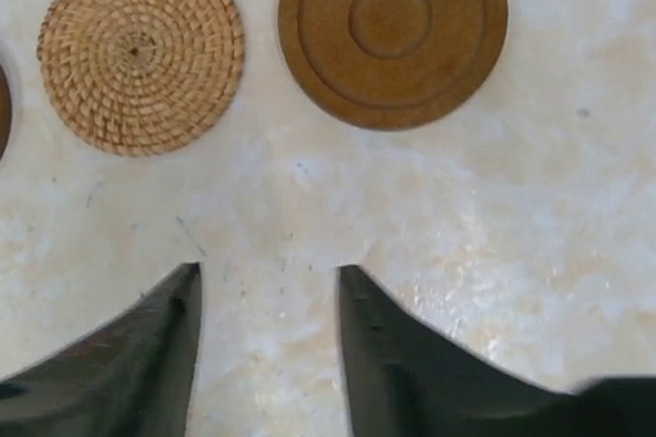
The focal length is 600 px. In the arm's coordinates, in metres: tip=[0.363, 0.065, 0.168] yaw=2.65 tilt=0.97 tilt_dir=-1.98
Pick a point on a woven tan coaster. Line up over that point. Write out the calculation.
Woven tan coaster: at (140, 49)
Spot straight below the gripper: (307, 261)
Offset right in the picture: about -0.084 m
Offset up in the picture: about 0.106 m
Picture right, in the arm's axes = (cos(yaw), sin(yaw)) = (cos(2.65), sin(2.65)) = (-0.882, 0.472)
Picture up, in the arm's axes = (-sin(yaw), cos(yaw)) = (-0.472, -0.882)
Move = offset right * picture right + offset up * picture up = -0.084 * (-0.882, 0.472) + 0.106 * (-0.472, -0.882) = (0.024, -0.133) m
New position = tip + move = (0.363, 0.065) + (0.024, -0.133) = (0.387, -0.068) m
Distance to move = sqrt(0.024^2 + (-0.133)^2) = 0.135 m
Lined up before moving (within 0.02 m)? 0.135 >= 0.02, so no
